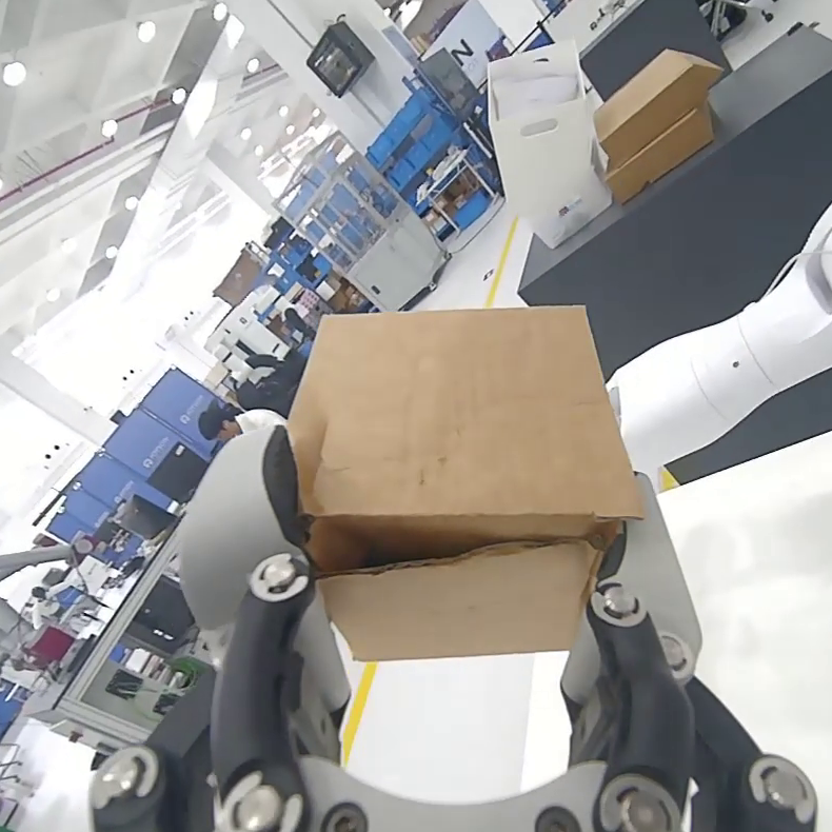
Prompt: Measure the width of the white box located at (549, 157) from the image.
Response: 21.0 centimeters

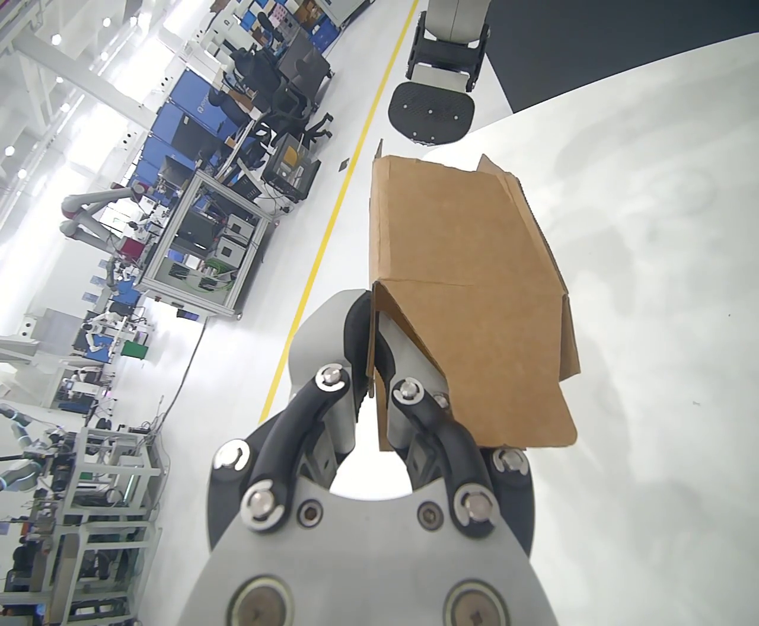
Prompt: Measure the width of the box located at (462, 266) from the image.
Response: 8.0 centimeters

